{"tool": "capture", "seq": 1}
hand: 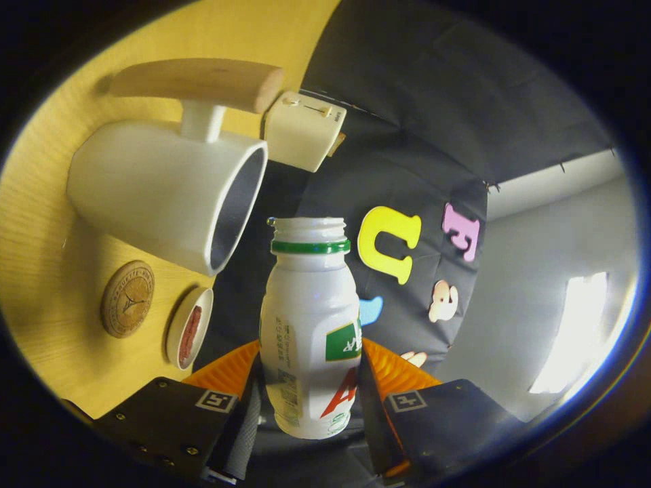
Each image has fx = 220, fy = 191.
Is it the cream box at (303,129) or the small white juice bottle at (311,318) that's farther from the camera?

the cream box

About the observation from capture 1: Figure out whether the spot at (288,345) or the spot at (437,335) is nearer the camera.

the spot at (288,345)

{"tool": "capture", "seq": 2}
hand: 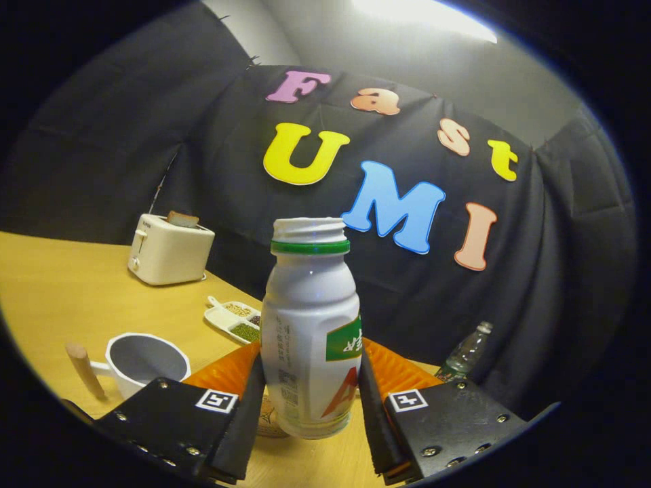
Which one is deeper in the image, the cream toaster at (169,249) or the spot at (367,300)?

the spot at (367,300)

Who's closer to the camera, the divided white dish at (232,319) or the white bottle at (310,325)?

the white bottle

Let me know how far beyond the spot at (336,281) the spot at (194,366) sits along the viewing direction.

11.4cm

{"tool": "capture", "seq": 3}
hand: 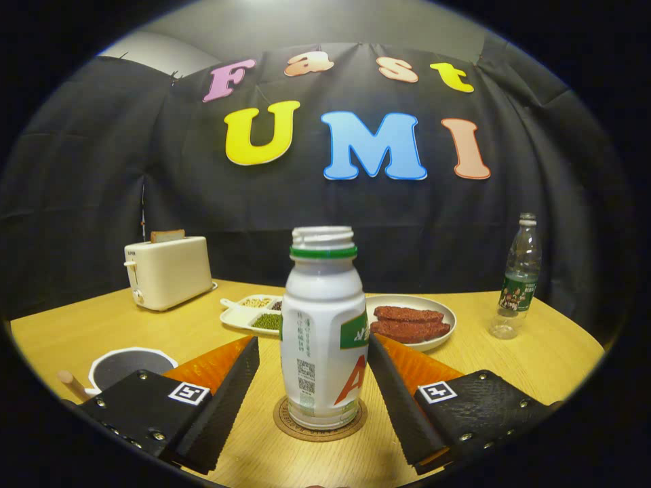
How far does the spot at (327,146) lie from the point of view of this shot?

60.7cm

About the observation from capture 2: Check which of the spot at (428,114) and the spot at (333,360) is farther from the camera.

the spot at (428,114)

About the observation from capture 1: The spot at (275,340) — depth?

8.9cm

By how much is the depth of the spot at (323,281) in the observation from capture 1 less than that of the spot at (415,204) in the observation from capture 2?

56.4cm

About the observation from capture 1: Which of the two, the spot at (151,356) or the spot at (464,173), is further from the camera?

the spot at (464,173)

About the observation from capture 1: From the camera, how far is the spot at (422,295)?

84.9cm

